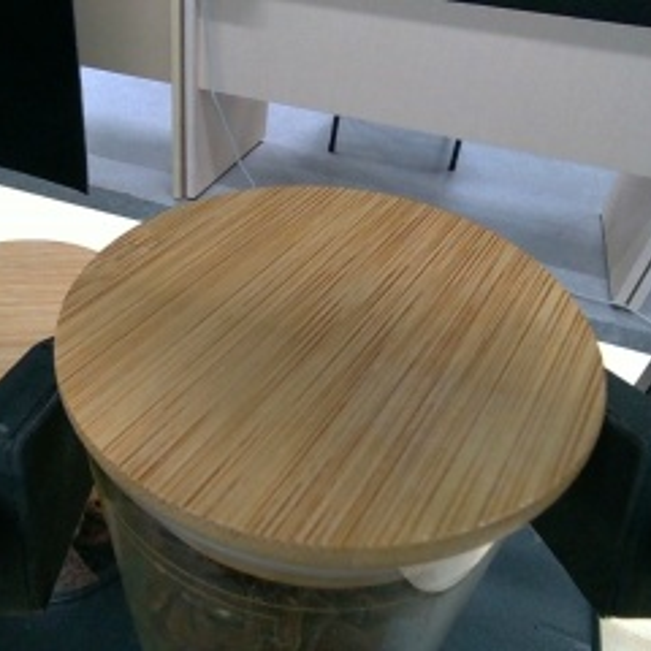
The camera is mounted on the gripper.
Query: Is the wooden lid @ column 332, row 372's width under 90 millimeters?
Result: yes
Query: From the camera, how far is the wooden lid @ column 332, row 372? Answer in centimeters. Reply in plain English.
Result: The depth of the wooden lid @ column 332, row 372 is 5.9 centimeters.
